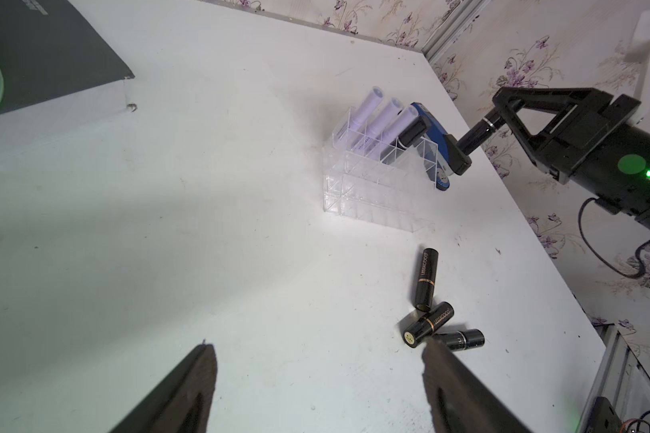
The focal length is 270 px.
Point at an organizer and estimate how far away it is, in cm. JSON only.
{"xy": [391, 181], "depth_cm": 40.6}
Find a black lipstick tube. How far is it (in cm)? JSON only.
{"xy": [428, 265], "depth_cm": 34.7}
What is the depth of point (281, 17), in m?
0.500
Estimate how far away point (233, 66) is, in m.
0.356
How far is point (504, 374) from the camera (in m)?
0.355
